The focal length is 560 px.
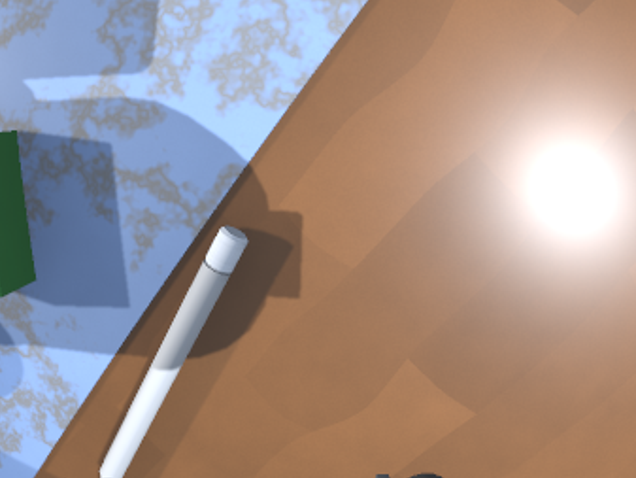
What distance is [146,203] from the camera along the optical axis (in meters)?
0.18

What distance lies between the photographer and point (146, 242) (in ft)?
0.60

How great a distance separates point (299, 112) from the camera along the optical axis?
0.554ft

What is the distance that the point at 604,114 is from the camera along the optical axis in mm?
157

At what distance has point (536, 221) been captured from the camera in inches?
6.57

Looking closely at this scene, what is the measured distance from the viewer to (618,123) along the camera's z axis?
0.16m

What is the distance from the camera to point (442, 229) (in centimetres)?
17.1

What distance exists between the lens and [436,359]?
7.08 inches
